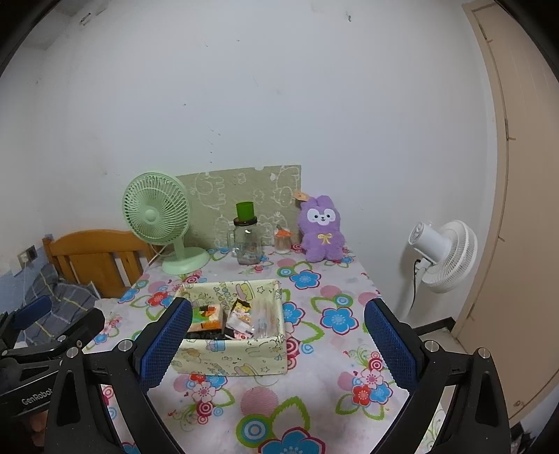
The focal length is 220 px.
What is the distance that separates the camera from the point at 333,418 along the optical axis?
220 mm

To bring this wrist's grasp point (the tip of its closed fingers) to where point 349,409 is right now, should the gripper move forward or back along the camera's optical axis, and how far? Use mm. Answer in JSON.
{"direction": "forward", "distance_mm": 100}

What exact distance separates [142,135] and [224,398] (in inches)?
33.20

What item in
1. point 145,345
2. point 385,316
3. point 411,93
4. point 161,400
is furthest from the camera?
point 411,93

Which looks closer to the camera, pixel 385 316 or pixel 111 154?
pixel 385 316

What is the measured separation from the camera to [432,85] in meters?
0.541

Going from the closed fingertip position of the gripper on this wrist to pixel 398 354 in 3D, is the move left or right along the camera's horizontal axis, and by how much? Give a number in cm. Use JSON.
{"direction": "right", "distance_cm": 4.9}

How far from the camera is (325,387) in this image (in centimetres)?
27.3

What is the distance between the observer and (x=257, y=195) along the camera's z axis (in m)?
0.727

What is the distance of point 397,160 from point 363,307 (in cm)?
56.8

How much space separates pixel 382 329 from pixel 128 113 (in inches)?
37.48

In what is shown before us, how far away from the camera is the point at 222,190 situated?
2.359 feet

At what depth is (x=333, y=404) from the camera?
9.52 inches

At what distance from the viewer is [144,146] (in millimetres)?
635

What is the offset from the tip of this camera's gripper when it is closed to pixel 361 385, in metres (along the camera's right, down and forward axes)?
(0.131, 0.195, 0.136)

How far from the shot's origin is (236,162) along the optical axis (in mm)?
682

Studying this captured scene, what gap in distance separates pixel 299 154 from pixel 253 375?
0.638 meters

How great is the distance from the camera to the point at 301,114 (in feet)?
2.040

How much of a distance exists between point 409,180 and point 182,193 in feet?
2.610

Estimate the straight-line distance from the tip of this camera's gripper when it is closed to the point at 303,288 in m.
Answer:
0.418

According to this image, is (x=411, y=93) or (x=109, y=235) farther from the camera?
(x=109, y=235)

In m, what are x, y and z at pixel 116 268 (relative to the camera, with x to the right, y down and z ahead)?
(-0.769, 0.139, 0.812)

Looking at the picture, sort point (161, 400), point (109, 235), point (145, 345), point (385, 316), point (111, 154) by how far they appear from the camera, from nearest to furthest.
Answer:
point (145, 345) → point (385, 316) → point (161, 400) → point (111, 154) → point (109, 235)

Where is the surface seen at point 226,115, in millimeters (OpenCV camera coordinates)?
(-171, -413, 616)

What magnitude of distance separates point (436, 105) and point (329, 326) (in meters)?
0.932

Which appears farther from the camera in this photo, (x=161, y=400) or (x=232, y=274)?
(x=232, y=274)

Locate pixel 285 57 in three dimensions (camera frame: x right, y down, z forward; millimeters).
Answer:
(26, -615, 535)
